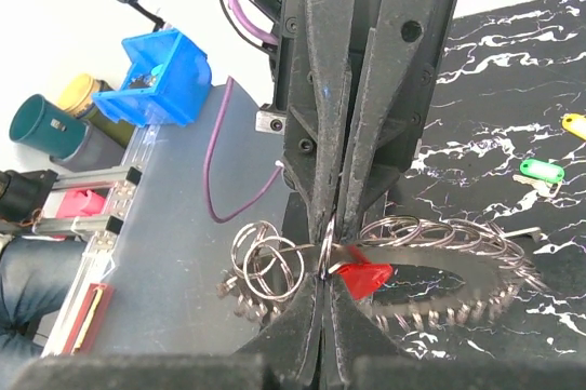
In the pointing direction, the distance still to close between the jaws and the green key is 28.4 cm.
Laterally, the green key lies away from the gripper tips by 24.8 cm right.
